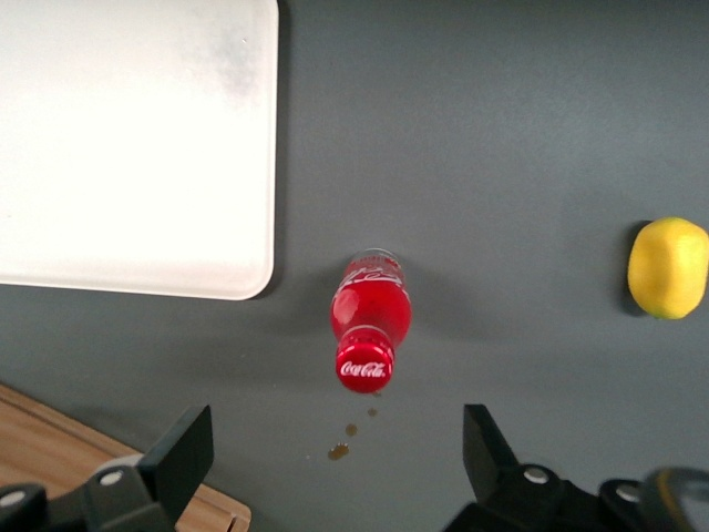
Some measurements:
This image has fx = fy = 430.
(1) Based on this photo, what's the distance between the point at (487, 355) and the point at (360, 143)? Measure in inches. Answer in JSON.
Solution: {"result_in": 8.7}
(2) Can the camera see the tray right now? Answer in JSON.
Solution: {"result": true}
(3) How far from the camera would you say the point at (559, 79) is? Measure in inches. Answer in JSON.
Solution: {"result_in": 13.5}
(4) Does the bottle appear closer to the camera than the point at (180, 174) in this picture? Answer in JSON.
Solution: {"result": true}
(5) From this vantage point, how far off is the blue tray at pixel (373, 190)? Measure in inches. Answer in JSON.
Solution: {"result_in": null}
